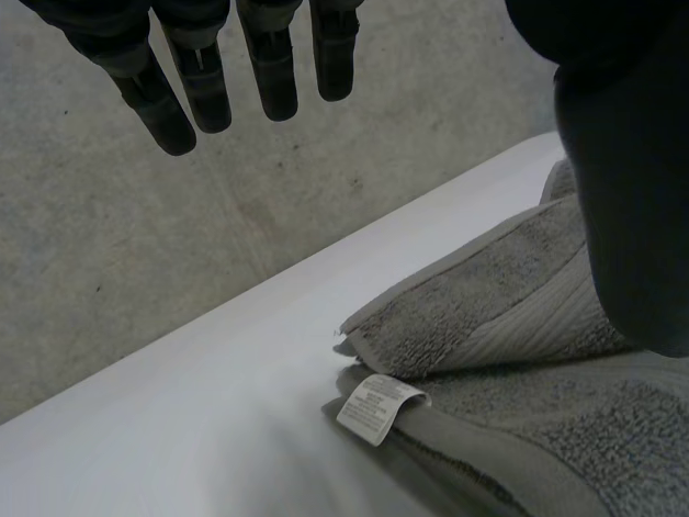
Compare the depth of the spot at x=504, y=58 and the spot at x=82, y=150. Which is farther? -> The spot at x=504, y=58.
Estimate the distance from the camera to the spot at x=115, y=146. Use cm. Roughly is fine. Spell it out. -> Fifty-seven centimetres.
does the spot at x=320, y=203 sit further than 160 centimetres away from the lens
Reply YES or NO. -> NO.
